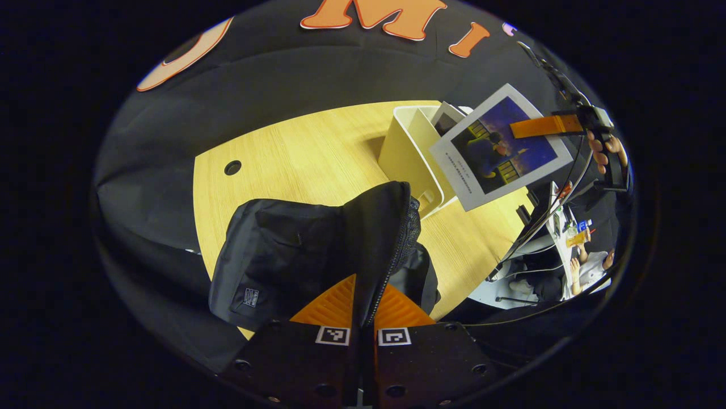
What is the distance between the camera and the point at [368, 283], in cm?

11.0 cm

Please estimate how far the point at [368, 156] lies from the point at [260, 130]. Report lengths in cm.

39.6 cm

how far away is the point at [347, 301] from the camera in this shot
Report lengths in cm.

9.8 cm

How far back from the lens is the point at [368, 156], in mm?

527 mm

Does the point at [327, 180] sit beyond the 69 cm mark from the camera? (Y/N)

N

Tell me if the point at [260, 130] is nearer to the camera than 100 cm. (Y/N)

Y

